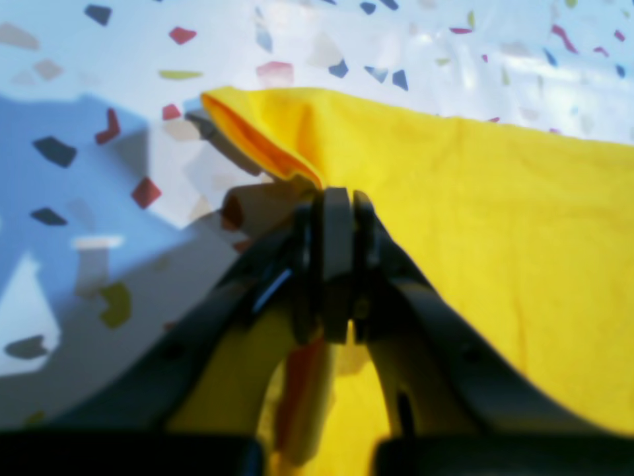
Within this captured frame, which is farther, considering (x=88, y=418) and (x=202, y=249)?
(x=202, y=249)

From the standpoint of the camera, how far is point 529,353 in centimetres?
15.0

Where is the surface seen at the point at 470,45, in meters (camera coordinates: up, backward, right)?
(0.092, -0.169, 0.074)

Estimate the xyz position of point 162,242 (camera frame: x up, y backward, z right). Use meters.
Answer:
(-0.002, -0.117, -0.050)

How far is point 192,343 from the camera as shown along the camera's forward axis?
6.7 cm

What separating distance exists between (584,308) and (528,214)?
53 millimetres

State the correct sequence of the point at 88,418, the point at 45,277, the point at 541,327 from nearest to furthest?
1. the point at 88,418
2. the point at 45,277
3. the point at 541,327

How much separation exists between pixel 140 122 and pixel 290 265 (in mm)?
74

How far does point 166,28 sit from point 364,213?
0.098 meters

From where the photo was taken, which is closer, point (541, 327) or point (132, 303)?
point (132, 303)

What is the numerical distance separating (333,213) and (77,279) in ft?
0.257

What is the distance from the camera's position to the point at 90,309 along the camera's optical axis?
4.27 inches

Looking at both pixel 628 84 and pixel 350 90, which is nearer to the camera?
pixel 350 90

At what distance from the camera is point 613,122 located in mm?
193

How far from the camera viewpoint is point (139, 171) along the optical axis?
11.8cm

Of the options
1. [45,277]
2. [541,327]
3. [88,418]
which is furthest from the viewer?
[541,327]

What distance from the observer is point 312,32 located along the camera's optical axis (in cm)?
14.5

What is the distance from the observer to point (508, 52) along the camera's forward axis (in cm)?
17.7

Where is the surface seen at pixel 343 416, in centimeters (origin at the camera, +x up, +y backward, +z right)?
(-6.0, -12.0, 0.9)

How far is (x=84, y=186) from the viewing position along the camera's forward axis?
0.371 feet

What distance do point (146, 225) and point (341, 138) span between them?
0.238ft

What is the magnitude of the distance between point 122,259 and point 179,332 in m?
0.056

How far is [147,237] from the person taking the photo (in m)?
0.116
